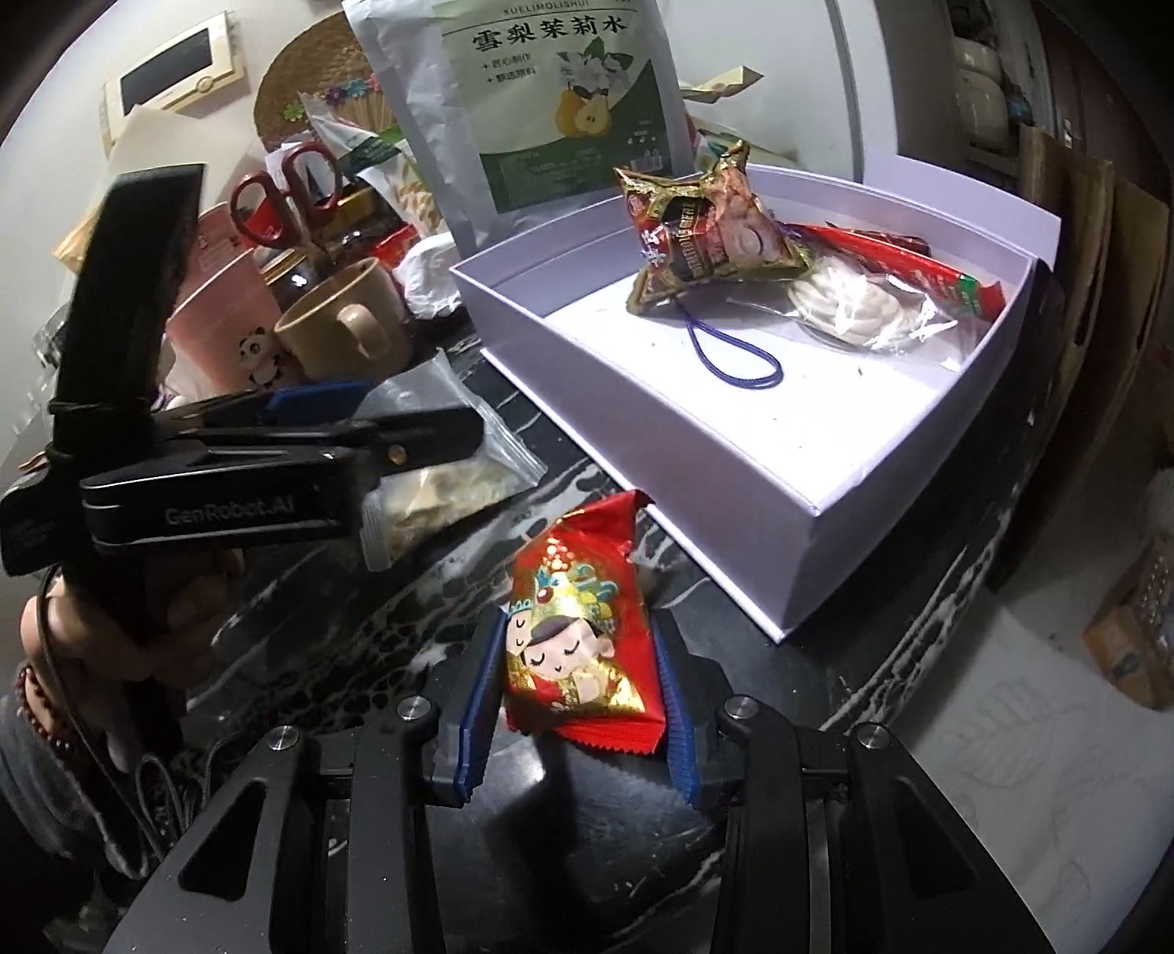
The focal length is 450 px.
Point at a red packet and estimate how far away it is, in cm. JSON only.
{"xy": [580, 664], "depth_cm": 9.2}
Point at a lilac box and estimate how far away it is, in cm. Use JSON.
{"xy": [780, 485], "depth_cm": 7.8}
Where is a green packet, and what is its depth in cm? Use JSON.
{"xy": [483, 130], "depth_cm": 20.1}
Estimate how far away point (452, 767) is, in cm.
6.4
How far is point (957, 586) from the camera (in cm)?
10.5
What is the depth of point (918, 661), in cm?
9.8
